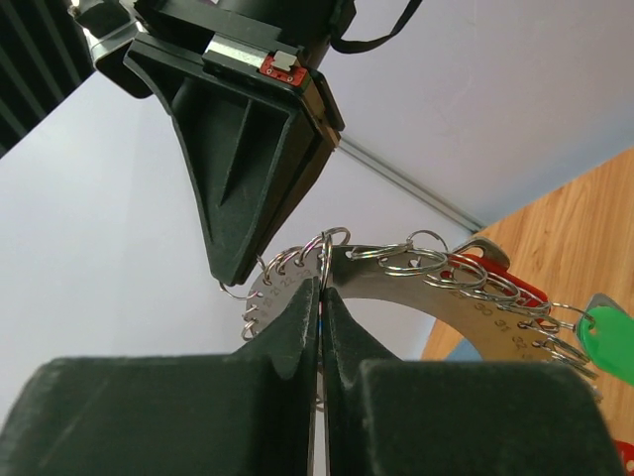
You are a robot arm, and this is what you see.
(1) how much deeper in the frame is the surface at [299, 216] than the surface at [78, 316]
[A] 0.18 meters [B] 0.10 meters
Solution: A
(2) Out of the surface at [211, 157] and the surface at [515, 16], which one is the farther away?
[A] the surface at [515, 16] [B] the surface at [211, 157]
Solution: A
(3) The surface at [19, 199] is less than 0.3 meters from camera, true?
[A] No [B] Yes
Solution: A
